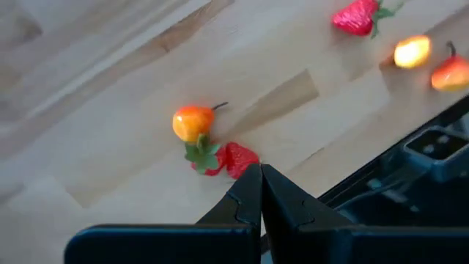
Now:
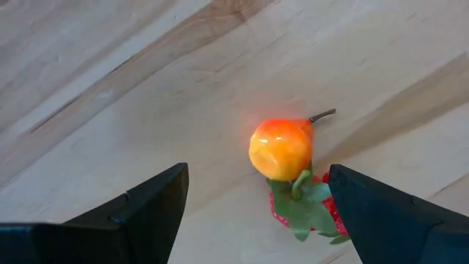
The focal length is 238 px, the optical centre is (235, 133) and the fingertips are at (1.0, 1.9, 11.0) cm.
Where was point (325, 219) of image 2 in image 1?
[216, 164]
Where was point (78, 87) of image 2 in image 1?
[69, 88]
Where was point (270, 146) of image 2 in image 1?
[182, 120]
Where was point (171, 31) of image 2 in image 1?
[126, 56]
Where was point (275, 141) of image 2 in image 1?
[185, 118]
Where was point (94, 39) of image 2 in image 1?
[81, 60]
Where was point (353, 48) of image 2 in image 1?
[236, 66]
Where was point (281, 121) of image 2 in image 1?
[191, 107]
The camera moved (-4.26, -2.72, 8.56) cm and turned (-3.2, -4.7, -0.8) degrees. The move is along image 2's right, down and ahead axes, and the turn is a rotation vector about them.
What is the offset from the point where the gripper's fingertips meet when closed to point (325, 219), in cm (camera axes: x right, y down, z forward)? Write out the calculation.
Same point in image 1: (216, 164)
Lens distortion: small
Without the rotation = (216, 164) rotated by (3.2, 4.7, 0.8) degrees = (235, 150)
Parallax in x = 235 − 325 = -90 px
Pixels from centre = 235 − 235 = 0 px
Depth = (focal length × move right − pixels from centre × move ahead) ÷ parallax = (238 × (-4.26) − 0 × 8.56) ÷ (-90) = (-1013.88 − 0) ÷ (-90) = -1013.88 ÷ (-90) = 11.3 cm
Right of the camera = (x − centre x) × depth ÷ focal length = (325 − 235) × 11.3 ÷ 238 = 4.3 cm
Down from the camera = (y − centre y) × depth ÷ focal length = (219 − 133) × 11.3 ÷ 238 = 4.1 cm
From the fingertips = (right, down, depth) − fingertips = (4.3, 4.1, 11.3) − (1.0, 1.9, 11.0) = (3.3, 2.2, 0.3) cm
Is that point where the fingertips would close? no
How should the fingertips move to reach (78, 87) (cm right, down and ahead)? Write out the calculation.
Same point in image 1: (69, 88)
Lens distortion: small
Without the rotation = (69, 88) rotated by (3.2, 4.7, 0.8) degrees = (95, 75)
Parallax in x = 95 − 78 = 17 px
Pixels from centre = 95 − 235 = -140 px
Depth = (focal length × move right − pixels from centre × move ahead) ÷ parallax = (238 × (-4.26) − (-140) × 8.56) ÷ 17 = (-1013.88 − (-1198.4)) ÷ 17 = 184.52 ÷ 17 = 10.9 cm
Right of the camera = (x − centre x) × depth ÷ focal length = (78 − 235) × 10.9 ÷ 238 = -7.2 cm
Down from the camera = (y − centre y) × depth ÷ focal length = (87 − 133) × 10.9 ÷ 238 = -2.1 cm
From the fingertips = (right, down, depth) − fingertips = (-7.2, -2.1, 10.9) − (1.0, 1.9, 11.0) = (-8.2, -4.0, -0.1) cm
Is that point where the fingertips would close? no
